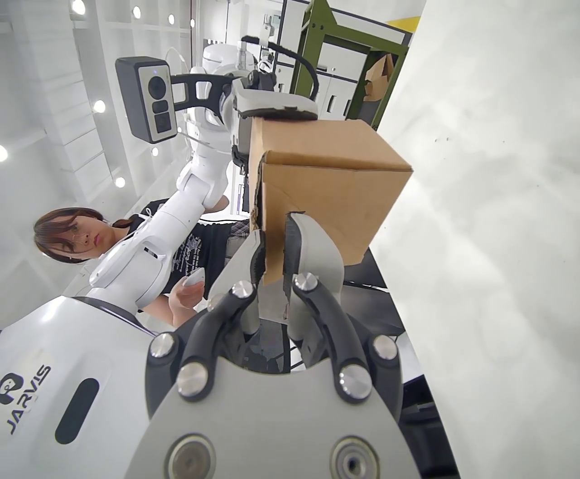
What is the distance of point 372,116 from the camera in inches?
34.99

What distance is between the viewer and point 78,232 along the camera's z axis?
1.982ft

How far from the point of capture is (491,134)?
0.743ft

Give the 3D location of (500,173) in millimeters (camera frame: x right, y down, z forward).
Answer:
(238, -64, 216)

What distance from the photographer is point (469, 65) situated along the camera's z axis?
25.4 cm

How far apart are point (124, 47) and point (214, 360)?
5.38 m

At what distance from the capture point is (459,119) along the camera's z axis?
27.1 cm

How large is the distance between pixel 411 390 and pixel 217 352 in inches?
32.31

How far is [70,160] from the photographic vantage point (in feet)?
10.45

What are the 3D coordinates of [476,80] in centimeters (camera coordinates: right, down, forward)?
(24.4, -18.9, 24.4)

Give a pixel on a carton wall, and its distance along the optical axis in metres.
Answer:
(326, 200), 0.125 metres

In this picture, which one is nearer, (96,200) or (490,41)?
(490,41)

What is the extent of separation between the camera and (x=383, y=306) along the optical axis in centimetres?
70.5

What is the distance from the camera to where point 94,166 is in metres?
3.60

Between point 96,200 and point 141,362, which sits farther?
point 96,200

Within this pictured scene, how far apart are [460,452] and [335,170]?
0.35 meters

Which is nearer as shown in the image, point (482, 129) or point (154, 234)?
point (482, 129)

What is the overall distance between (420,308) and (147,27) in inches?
228.33
